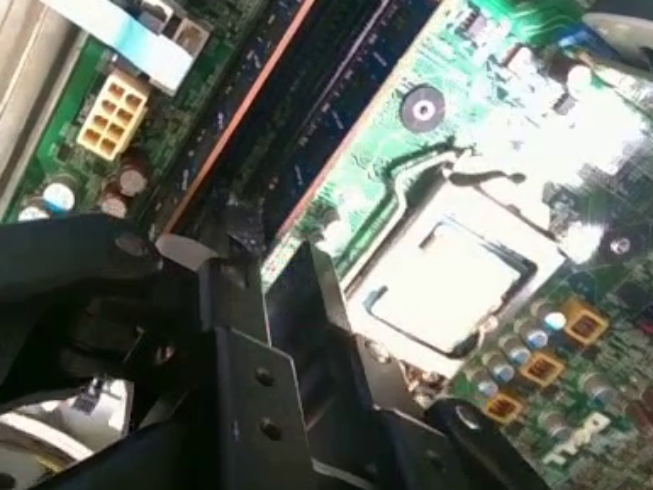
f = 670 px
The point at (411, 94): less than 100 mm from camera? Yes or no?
No
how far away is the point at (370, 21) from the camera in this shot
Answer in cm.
15.8 cm from the camera.
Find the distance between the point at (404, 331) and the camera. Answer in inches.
Roughly 8.1 in from the viewpoint.
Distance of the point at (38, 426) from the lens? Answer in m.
0.211 m.
